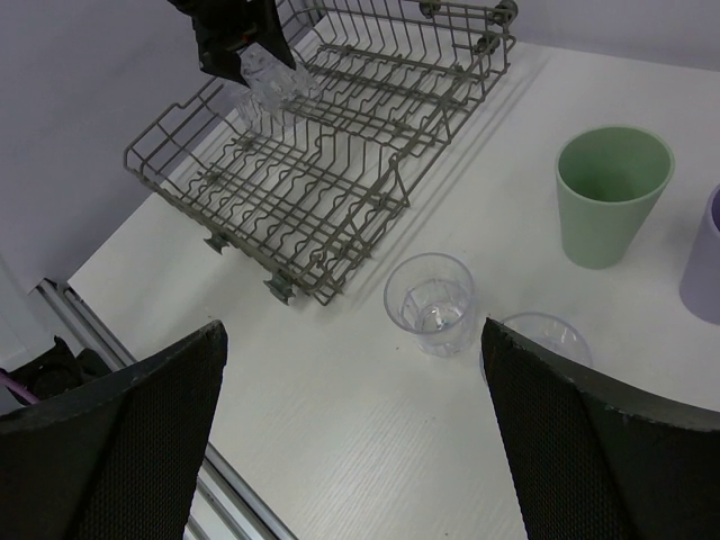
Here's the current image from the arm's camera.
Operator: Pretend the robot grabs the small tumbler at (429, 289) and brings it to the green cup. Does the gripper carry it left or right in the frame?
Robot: Right
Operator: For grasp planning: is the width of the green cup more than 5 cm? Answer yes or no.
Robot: Yes
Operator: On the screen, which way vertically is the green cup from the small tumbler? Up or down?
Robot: Up
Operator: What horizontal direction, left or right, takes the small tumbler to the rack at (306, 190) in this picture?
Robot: Left
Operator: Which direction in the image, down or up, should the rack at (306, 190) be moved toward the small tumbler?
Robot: Down
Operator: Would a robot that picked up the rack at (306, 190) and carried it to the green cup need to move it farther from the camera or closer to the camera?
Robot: Closer
